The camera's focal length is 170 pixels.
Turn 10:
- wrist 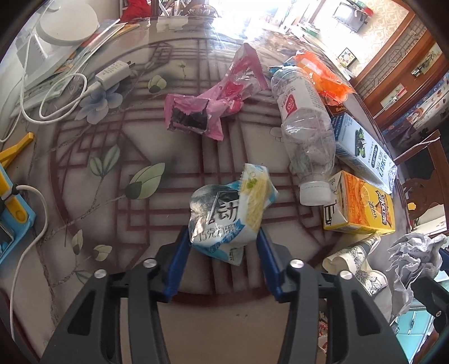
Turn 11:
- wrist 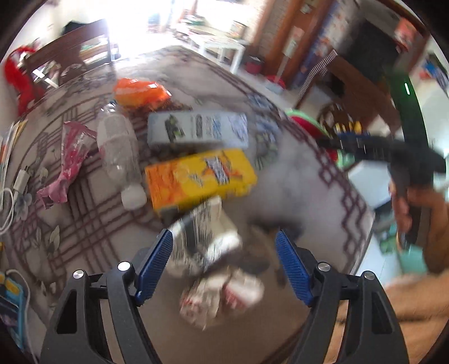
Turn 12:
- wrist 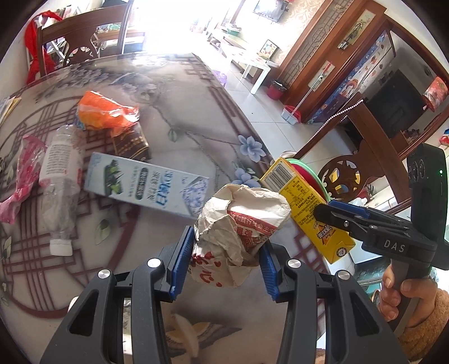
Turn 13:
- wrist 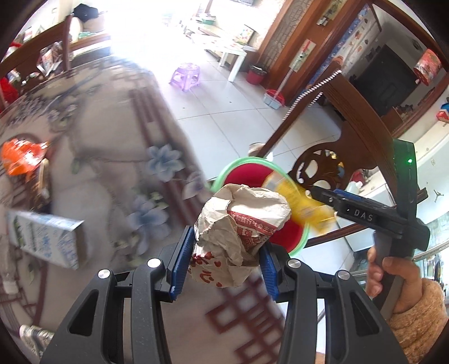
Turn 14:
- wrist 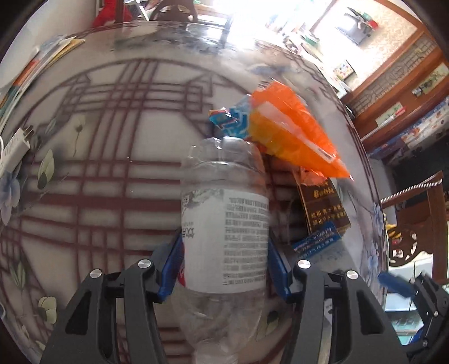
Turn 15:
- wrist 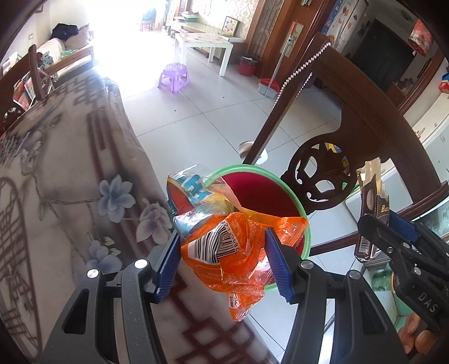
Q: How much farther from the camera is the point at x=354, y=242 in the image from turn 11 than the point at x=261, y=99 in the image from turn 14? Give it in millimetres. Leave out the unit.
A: 130
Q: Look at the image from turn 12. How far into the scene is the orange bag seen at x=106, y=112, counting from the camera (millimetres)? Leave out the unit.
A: 180
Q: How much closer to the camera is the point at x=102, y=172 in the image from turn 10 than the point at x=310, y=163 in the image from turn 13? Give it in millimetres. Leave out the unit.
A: 319
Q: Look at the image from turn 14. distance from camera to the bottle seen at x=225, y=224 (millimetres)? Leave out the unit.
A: 80
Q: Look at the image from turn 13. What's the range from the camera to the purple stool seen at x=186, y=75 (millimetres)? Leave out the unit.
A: 1397
